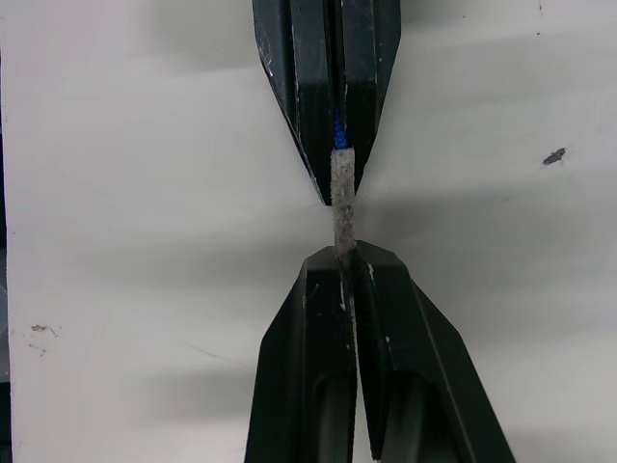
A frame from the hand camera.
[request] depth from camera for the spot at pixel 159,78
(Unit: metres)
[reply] 0.109 m
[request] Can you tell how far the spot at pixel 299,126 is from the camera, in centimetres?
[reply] 8.4 cm
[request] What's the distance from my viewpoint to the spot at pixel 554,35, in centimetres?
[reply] 10.2 cm
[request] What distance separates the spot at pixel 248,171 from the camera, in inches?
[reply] 4.4 in
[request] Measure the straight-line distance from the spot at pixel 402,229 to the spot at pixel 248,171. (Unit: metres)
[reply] 0.047 m
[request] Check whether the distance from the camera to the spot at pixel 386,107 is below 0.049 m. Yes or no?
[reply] No
